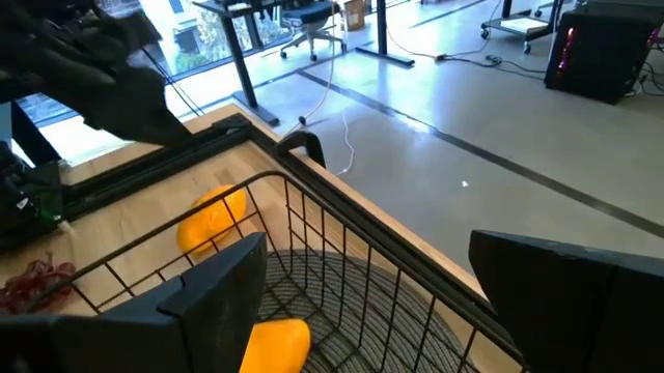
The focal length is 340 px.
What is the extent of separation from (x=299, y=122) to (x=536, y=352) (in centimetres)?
248.3

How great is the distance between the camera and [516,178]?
1.758 m

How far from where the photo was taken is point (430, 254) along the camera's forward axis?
375mm

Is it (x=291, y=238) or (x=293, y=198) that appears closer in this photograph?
(x=291, y=238)

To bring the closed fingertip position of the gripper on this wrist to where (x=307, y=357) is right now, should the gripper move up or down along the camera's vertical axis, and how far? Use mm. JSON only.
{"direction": "down", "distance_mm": 140}

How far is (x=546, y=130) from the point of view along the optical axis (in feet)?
6.796

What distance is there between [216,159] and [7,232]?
0.300 metres

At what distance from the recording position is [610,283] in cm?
6.0

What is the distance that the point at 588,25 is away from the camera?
2201mm

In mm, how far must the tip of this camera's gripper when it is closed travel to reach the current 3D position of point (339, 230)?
324

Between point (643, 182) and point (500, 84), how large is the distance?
4.192 feet

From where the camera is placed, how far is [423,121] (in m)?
2.306

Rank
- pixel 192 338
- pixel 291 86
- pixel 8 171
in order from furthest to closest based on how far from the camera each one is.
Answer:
1. pixel 291 86
2. pixel 8 171
3. pixel 192 338

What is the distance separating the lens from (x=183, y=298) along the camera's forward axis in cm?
6.3

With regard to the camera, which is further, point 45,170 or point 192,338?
point 45,170

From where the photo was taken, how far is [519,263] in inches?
3.17

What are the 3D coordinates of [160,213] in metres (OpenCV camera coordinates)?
(-0.264, 0.040, 0.496)

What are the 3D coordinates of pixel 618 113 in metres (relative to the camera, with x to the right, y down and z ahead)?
(1.787, -0.470, 2.121)

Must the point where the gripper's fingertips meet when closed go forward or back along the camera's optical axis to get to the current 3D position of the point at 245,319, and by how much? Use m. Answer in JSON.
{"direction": "back", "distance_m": 0.023}

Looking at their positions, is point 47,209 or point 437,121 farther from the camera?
point 437,121

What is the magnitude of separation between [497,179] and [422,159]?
1.385 ft

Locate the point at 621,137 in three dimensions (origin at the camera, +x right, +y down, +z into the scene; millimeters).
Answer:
(1644, -290, 1929)

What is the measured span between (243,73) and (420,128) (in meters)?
1.426

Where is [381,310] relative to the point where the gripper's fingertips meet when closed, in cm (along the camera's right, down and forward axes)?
(3.3, 10.6, 23.0)

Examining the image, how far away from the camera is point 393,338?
0.317 meters

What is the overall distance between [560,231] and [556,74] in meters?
1.568

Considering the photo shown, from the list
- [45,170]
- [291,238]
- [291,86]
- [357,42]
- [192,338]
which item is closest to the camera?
[192,338]
